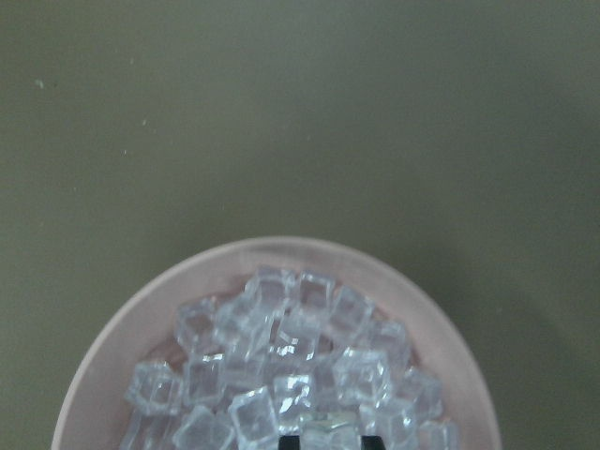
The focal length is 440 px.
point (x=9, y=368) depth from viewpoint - 286 millimeters
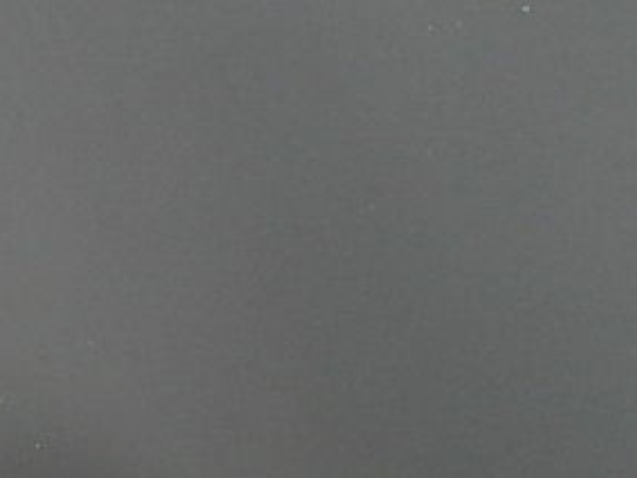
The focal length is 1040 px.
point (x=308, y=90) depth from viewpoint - 333 millimeters
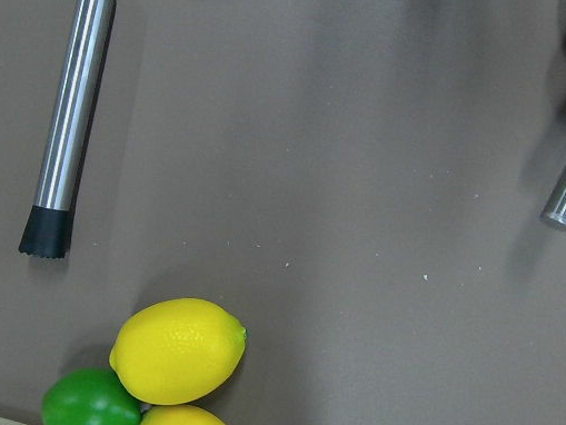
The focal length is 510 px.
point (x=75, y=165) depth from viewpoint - 371 millimeters
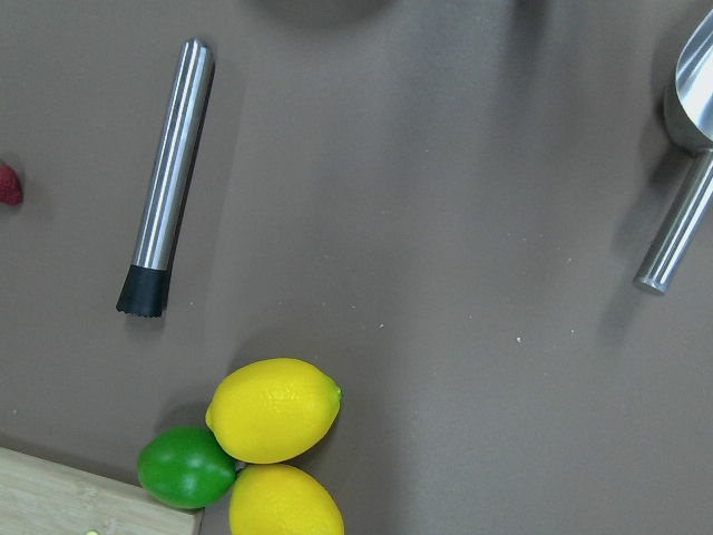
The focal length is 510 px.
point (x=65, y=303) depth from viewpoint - 403 millimeters
